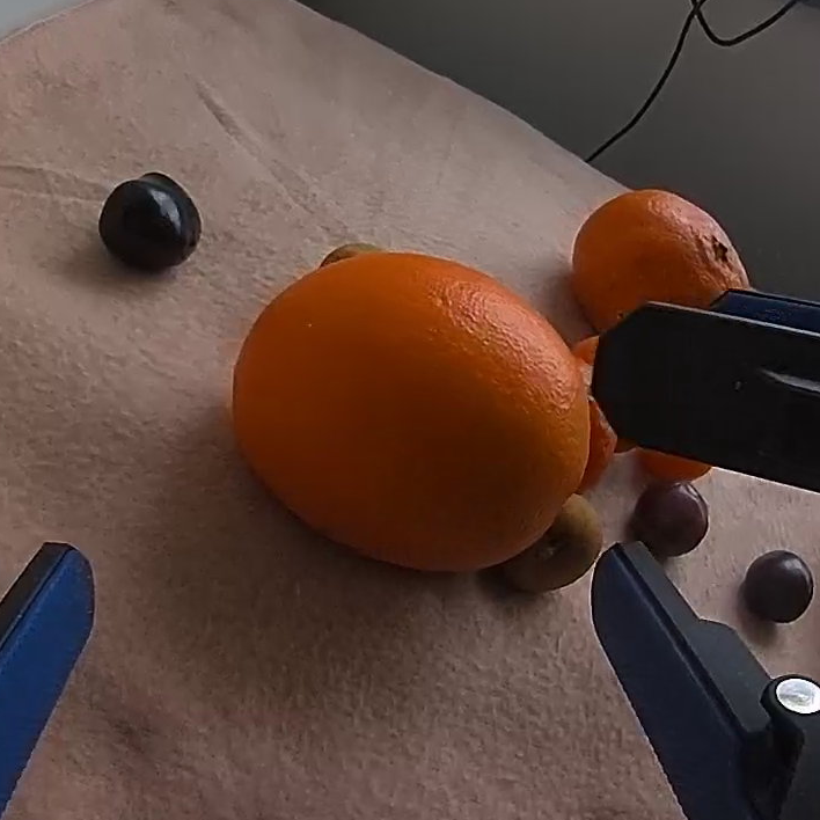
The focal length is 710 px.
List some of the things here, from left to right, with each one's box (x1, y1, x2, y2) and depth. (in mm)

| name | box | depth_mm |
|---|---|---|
| black round fruit | [98, 173, 202, 271] | 177 |
| orange fruit | [232, 252, 591, 571] | 124 |
| brown round fruit | [498, 496, 602, 593] | 160 |
| brown round fruit | [631, 481, 709, 559] | 191 |
| black round fruit | [742, 550, 814, 623] | 191 |

